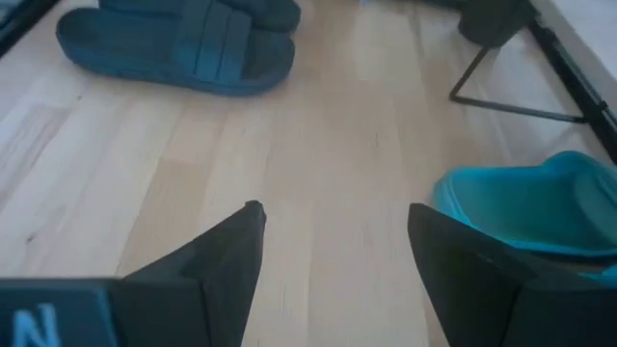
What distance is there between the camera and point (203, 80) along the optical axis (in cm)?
31.2

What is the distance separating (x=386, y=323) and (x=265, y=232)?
115 mm

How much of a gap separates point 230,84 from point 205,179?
0.107 meters

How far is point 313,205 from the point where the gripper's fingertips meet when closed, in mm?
170

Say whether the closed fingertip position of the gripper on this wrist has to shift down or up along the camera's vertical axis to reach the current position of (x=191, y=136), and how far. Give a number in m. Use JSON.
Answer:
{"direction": "up", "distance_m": 0.054}

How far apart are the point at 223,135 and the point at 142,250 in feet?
0.411

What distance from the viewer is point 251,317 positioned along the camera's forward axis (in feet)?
0.722

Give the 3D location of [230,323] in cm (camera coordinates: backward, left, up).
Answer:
(-8.1, 2.0, -3.9)

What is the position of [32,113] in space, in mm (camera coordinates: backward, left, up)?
(-278, 248, 54)

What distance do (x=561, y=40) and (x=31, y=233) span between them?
0.427 meters

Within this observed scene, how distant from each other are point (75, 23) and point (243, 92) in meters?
0.175

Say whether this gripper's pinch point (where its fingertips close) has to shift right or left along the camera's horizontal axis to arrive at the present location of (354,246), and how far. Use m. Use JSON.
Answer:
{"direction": "right", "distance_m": 0.027}

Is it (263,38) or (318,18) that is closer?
(263,38)

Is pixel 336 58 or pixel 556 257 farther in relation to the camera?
pixel 336 58

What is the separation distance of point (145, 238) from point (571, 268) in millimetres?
353

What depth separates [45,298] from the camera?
0.035m

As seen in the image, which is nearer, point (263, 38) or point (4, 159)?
point (4, 159)

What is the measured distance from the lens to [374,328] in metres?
0.230

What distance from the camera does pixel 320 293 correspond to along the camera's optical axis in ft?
0.779

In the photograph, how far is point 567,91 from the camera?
467 millimetres

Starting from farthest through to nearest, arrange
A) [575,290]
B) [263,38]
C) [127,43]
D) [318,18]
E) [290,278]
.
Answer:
[318,18], [263,38], [127,43], [290,278], [575,290]

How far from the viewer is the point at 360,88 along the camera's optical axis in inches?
14.99

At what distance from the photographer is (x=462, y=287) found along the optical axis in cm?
7.6

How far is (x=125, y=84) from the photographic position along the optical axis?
0.317m

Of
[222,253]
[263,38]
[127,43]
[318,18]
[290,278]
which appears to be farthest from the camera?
[318,18]

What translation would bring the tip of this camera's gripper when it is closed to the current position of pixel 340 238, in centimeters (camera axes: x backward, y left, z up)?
(-15.7, -1.6, -3.6)

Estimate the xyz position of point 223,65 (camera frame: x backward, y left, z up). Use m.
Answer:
(-0.307, 0.085, 0.107)
